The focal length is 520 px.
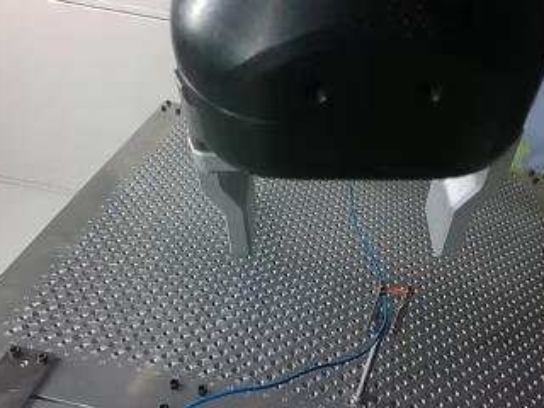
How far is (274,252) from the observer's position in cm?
74.8

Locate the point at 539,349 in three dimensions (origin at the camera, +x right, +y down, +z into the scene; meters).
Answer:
(0.344, 0.187, 0.642)

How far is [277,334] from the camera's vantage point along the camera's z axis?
62.1 cm

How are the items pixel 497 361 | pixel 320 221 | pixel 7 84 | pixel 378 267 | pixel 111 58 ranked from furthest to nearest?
1. pixel 7 84
2. pixel 111 58
3. pixel 320 221
4. pixel 378 267
5. pixel 497 361

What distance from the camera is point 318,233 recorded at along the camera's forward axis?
0.795 metres

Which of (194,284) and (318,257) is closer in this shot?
(194,284)

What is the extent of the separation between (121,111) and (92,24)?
271 mm

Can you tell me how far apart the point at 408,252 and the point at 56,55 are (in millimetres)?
1332

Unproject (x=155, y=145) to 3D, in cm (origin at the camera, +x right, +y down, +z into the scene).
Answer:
(-21.2, -10.7, 96.4)

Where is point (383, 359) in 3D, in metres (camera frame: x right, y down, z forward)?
(0.133, 0.186, 0.604)

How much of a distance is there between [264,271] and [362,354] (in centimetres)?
18.1

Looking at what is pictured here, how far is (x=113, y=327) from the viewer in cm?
60.8

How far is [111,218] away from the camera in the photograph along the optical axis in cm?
77.4

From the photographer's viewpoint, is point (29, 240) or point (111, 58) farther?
point (29, 240)

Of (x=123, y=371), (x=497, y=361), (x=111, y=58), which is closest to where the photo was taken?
(x=123, y=371)

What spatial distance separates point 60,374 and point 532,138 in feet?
3.462

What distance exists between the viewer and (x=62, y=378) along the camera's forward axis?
54.6cm

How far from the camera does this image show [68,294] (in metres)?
0.642

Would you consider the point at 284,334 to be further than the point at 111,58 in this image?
No

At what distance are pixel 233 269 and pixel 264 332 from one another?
11.8cm

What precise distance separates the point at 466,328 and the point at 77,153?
1548 mm

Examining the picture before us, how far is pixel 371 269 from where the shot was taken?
0.739m

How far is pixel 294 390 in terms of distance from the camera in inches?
22.00
